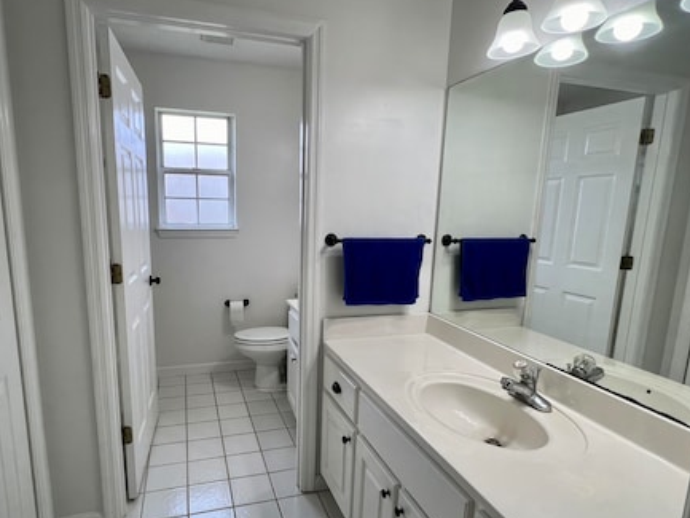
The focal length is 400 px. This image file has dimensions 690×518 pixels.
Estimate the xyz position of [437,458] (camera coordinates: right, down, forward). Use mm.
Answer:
(216, 483, 972)

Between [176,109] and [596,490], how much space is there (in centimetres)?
312

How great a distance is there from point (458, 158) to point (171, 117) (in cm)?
220

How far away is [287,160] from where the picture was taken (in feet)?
10.6

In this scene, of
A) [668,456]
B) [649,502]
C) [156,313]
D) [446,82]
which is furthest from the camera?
[156,313]

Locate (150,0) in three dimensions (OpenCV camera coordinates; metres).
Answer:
(-0.69, -0.90, 1.41)

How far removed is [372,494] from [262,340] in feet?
5.40

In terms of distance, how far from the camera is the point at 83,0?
1.33 metres

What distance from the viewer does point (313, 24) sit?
162cm

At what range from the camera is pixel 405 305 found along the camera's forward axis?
6.22 ft

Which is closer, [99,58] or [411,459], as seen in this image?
[411,459]

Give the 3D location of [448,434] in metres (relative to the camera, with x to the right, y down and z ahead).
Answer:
(0.26, 0.46, 1.05)

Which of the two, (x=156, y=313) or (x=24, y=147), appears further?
(x=156, y=313)

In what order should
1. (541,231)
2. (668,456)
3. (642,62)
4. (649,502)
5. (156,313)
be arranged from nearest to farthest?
(649,502) < (668,456) < (642,62) < (541,231) < (156,313)

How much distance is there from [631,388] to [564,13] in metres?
1.07

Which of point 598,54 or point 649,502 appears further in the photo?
point 598,54

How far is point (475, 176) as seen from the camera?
1.83m

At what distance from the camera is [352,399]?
4.85 ft

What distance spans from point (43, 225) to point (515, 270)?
1.77 metres

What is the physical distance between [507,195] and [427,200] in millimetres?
332

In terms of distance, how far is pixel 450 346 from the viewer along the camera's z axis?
1767mm

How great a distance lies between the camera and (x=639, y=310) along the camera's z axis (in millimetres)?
1203

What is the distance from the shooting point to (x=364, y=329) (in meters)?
1.83
